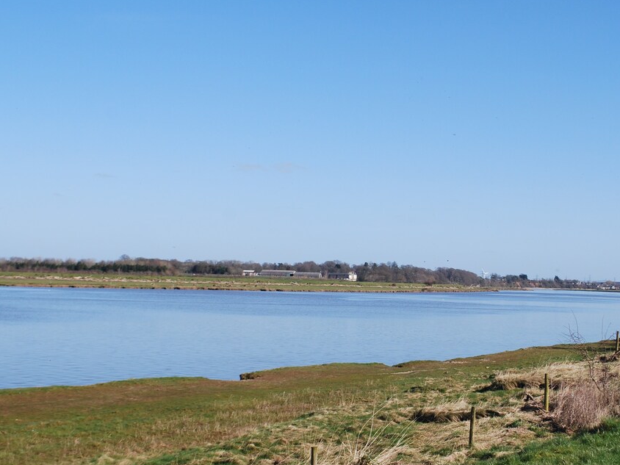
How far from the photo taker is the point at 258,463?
15551 millimetres

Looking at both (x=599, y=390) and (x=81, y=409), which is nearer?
(x=599, y=390)

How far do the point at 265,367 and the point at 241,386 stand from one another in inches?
342

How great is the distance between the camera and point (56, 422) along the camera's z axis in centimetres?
2162

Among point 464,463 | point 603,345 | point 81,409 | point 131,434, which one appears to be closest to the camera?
point 464,463

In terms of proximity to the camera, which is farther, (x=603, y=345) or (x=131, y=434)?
(x=603, y=345)

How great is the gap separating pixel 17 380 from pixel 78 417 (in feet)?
34.8

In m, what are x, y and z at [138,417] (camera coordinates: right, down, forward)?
(-5.72, 6.20, 22.67)

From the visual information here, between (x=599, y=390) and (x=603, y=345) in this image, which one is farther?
(x=603, y=345)

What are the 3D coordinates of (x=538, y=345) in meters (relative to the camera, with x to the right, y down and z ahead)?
(18.11, 8.96, 52.26)

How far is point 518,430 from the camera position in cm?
1527

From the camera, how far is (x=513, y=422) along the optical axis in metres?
16.3

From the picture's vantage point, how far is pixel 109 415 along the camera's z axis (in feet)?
75.8

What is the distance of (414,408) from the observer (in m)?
20.3

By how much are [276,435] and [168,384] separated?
45.4ft

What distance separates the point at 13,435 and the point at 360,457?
1173 cm

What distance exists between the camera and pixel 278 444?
17118mm

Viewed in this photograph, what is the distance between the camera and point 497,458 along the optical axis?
1191 centimetres

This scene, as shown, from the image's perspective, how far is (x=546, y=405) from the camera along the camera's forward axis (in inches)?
677

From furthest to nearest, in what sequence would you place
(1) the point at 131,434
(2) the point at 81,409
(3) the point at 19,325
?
(3) the point at 19,325 > (2) the point at 81,409 > (1) the point at 131,434

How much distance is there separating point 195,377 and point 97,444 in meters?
13.8

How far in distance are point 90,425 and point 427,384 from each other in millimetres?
12481

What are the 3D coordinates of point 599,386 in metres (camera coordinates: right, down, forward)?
(7.73, 4.11, 17.49)
